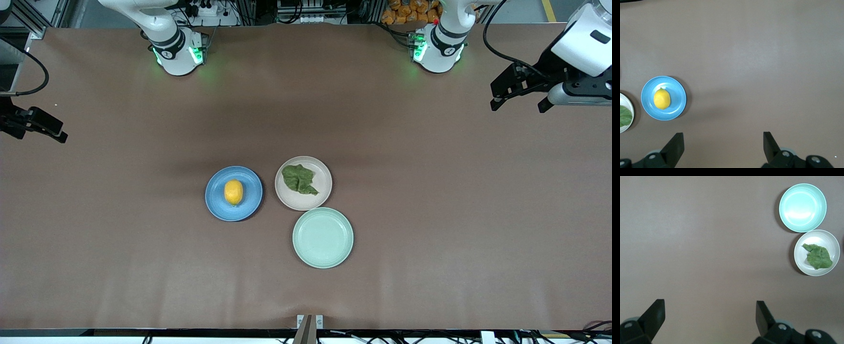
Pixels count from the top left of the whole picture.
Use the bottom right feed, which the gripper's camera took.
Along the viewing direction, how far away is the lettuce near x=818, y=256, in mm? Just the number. 657
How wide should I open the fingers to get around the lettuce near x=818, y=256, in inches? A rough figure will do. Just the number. 4
